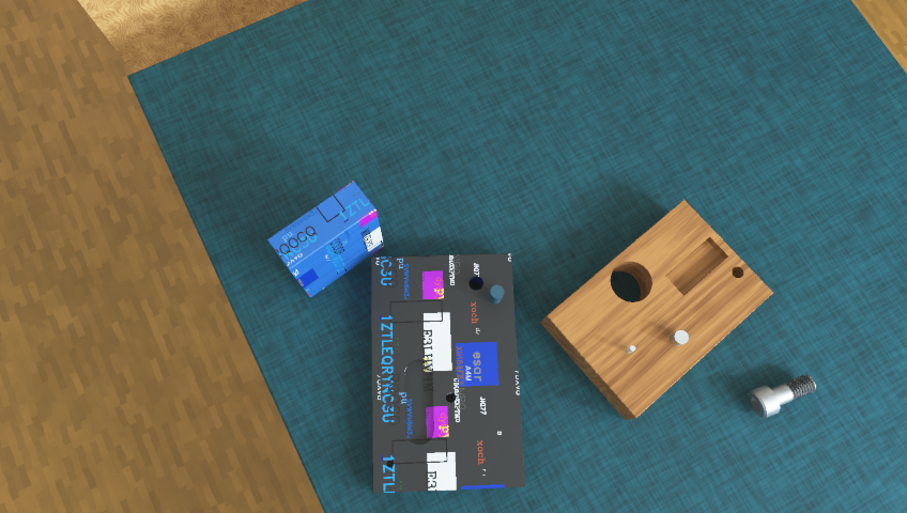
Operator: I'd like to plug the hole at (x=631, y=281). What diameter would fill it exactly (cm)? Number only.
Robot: 3.6
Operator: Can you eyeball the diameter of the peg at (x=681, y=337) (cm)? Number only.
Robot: 1.2
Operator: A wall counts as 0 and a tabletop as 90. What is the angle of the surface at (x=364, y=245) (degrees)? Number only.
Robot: 0
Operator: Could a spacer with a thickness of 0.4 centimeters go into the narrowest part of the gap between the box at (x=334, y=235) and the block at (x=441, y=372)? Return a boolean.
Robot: True
